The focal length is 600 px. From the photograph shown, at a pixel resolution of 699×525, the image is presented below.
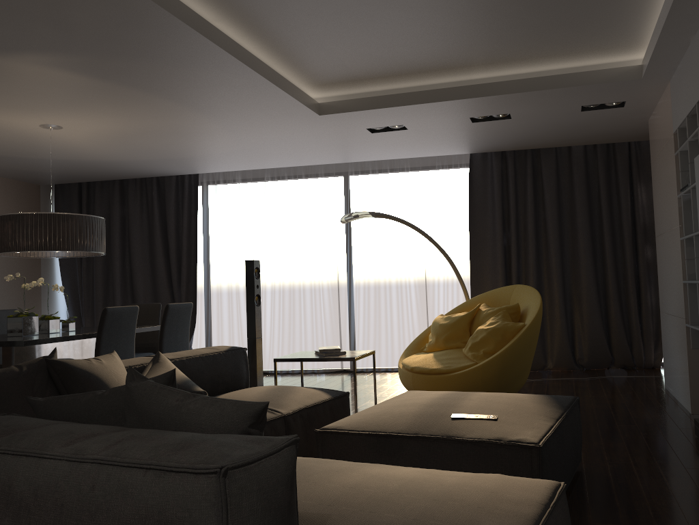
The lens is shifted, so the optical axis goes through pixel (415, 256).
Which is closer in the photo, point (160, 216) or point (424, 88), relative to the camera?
point (424, 88)

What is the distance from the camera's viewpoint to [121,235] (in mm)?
7688

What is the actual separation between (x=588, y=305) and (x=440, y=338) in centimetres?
217

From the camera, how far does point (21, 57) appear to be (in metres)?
3.63

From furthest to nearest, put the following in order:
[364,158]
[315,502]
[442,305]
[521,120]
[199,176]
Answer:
[199,176], [442,305], [364,158], [521,120], [315,502]

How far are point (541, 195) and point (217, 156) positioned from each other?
3614 mm

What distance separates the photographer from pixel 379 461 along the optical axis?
2.62 metres

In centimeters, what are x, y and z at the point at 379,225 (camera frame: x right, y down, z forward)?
(-45, -38, 742)

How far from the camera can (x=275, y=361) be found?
4178 mm

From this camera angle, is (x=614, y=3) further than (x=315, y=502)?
Yes

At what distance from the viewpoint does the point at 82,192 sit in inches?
306

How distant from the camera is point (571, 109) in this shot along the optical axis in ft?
17.1

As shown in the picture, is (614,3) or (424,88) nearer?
(614,3)

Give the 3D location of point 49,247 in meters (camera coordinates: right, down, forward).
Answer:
(-2.86, -0.07, 4.70)

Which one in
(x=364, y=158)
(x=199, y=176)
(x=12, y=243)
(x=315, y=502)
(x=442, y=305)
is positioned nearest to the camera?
(x=315, y=502)

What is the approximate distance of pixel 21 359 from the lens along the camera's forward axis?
15.2 feet

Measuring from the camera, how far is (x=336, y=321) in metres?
7.44

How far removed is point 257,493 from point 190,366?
8.44 feet

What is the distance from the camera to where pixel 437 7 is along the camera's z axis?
361 cm

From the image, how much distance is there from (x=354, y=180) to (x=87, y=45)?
165 inches

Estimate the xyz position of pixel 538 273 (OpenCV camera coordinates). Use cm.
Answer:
(140, 19, 682)

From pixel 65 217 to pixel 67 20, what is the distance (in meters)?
2.08

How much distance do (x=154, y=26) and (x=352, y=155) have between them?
3.44 meters
